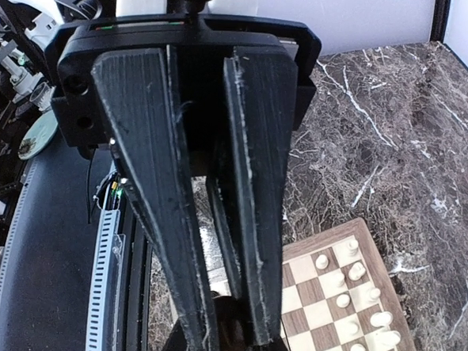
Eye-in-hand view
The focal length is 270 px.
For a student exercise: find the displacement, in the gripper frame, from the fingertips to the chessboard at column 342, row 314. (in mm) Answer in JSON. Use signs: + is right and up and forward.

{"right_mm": 141, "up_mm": -180, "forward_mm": 113}

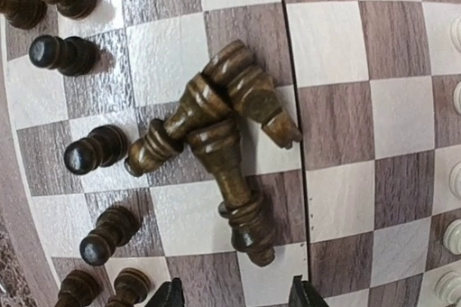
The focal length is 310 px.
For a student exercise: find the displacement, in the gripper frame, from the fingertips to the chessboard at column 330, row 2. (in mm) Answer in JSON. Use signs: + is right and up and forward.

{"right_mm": 34, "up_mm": 88, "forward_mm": 52}

